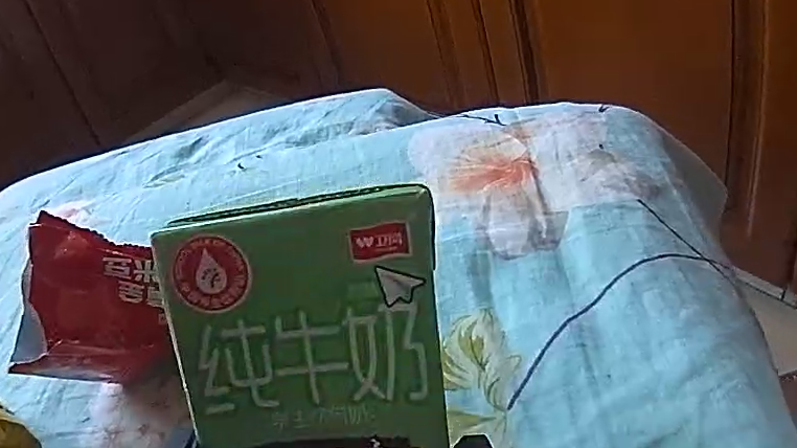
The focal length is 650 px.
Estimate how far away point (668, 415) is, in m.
0.148
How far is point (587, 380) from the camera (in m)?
0.167
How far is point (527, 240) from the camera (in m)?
0.215
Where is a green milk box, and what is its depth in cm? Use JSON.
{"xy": [300, 310], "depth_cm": 10.4}
